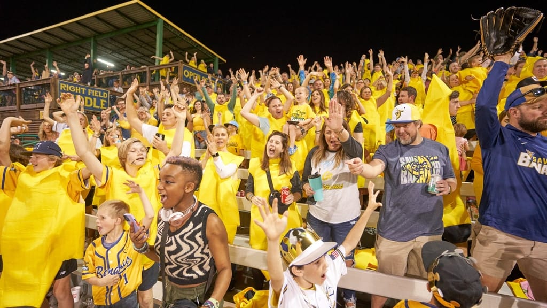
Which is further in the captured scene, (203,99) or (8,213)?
(203,99)

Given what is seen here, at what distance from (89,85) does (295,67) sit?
23853 millimetres

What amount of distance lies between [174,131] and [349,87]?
10.2 ft

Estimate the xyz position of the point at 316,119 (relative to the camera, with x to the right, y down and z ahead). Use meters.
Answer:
(0.52, -0.42, 3.23)

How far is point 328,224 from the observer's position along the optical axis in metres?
2.76

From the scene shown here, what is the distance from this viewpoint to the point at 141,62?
2283 centimetres

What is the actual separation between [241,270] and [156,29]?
53.8 ft

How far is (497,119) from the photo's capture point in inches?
79.3

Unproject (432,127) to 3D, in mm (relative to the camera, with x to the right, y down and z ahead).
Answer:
(1841, -305, 3062)

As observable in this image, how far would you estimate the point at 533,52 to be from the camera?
8891mm

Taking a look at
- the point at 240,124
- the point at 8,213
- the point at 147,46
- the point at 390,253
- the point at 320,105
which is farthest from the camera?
the point at 147,46

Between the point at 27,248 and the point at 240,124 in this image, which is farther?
the point at 240,124

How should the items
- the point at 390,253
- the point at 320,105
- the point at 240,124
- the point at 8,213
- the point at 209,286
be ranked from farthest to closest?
the point at 240,124 → the point at 320,105 → the point at 8,213 → the point at 390,253 → the point at 209,286

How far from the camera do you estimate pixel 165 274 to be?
75.4 inches

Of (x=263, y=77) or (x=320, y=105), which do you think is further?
(x=263, y=77)

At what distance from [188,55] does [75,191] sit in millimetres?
20040

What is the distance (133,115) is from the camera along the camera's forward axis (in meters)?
3.70

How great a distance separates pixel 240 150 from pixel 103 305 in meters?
3.61

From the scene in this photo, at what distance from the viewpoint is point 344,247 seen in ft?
6.48

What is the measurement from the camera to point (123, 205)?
2.42 metres

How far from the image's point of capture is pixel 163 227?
1.92 metres

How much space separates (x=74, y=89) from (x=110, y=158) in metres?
8.97

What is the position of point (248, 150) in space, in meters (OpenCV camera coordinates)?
(-0.59, -0.08, 6.17)
